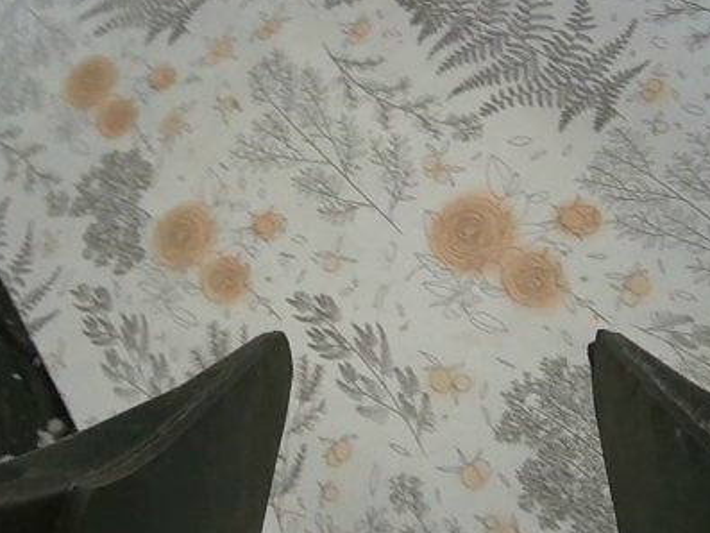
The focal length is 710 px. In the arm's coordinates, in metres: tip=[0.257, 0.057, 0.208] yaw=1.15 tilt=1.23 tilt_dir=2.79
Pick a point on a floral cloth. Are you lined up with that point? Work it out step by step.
Floral cloth: at (685, 102)
Where the gripper would land if it went straight down: (527, 438)
Offset right in the picture ≈ 0.089 m
Offset up in the picture ≈ 0.167 m
Picture right, in the arm's axes = (cos(yaw), sin(yaw)) = (cos(1.15), sin(1.15)) = (0.408, 0.913)
Picture up, in the arm's axes = (-sin(yaw), cos(yaw)) = (-0.913, 0.408)
Move = offset right × picture right + offset up × picture up = 0.089 × (0.408, 0.913) + 0.167 × (-0.913, 0.408) = (-0.116, 0.149) m
Goal = tip + move = (0.257, 0.057) + (-0.116, 0.149) = (0.141, 0.206) m
Distance to move = √((-0.116)² + 0.149²) = 0.189 m
Lined up (within 0.02 m)? 0.189 ≥ 0.02, so no
